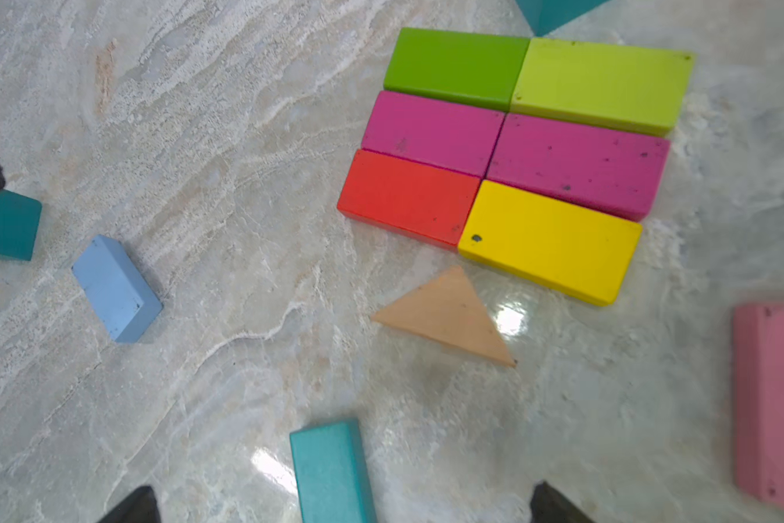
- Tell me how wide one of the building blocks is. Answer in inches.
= 1.2
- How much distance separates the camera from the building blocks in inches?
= 6.6
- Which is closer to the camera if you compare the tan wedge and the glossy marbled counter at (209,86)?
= tan wedge
